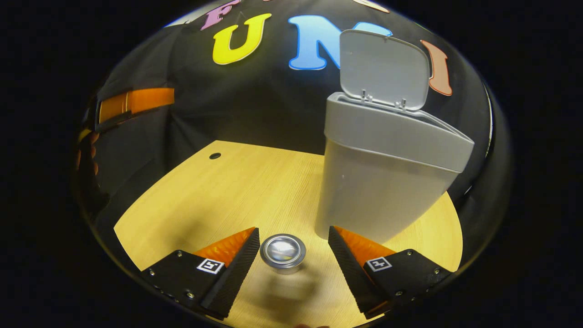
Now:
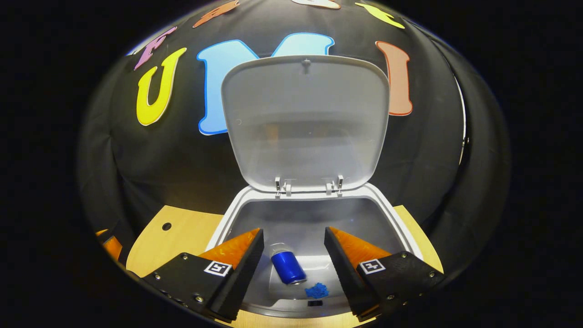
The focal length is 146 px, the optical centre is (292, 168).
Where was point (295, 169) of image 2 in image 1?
[377, 87]
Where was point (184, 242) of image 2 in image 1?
[233, 167]
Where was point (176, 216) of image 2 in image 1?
[228, 148]
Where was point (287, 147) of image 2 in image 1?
[374, 72]
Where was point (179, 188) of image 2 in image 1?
[244, 118]
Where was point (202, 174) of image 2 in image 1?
[277, 103]
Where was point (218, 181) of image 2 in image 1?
[292, 111]
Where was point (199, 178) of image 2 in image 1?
[272, 107]
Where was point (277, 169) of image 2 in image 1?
[366, 84]
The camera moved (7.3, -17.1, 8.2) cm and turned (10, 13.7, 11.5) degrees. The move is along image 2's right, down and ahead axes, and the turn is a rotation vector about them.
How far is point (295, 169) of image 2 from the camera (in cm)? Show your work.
Match in image 1: (377, 87)
Lens distortion: too large to triangulate
Depth by eye ≈ 19.5 cm
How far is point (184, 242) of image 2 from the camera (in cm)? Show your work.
Match in image 1: (233, 167)
Lens distortion: too large to triangulate
Depth by eye ≈ 34.8 cm
